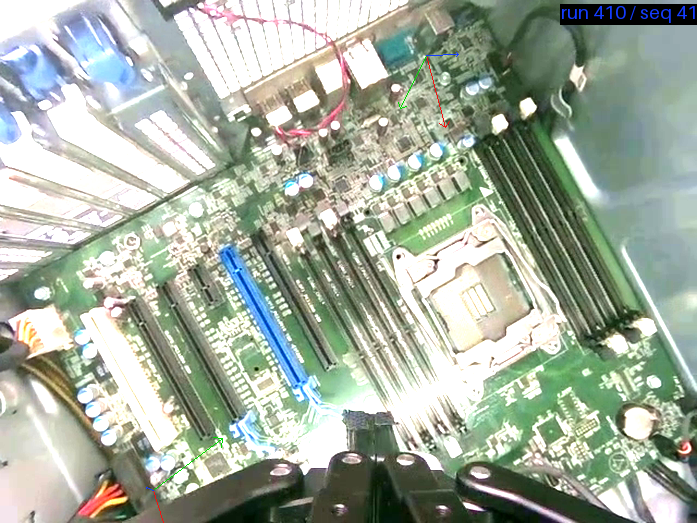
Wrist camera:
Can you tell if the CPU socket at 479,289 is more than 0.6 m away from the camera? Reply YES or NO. NO.
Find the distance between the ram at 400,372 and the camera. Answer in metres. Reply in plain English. From where the picture was taken, the ram at 400,372 is about 0.256 m away.
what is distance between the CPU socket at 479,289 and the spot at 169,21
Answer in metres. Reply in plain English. The real-world distance between the CPU socket at 479,289 and the spot at 169,21 is approximately 0.206 m.
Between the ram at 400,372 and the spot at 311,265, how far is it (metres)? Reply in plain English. The distance separating the spot at 311,265 and the ram at 400,372 is roughly 0.083 m.
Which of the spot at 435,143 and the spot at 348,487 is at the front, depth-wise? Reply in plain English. The nearer to the camera, of the spot at 435,143 and the spot at 348,487, is the spot at 348,487.
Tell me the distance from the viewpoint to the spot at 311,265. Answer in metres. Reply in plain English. The spot at 311,265 lies at roughly 0.255 m from the camera.
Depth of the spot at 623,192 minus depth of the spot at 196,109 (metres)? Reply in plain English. Depth-wise, the spot at 623,192 exceeds the spot at 196,109 by 0.055 m.
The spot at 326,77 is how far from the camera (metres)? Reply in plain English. The spot at 326,77 has a depth from the camera of 0.232 m.
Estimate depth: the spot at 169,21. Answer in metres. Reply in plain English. Measured from the camera, the spot at 169,21 is 0.141 m away.
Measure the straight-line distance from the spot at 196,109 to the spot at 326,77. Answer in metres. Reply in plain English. The distance from the spot at 196,109 to the spot at 326,77 is 0.079 m.
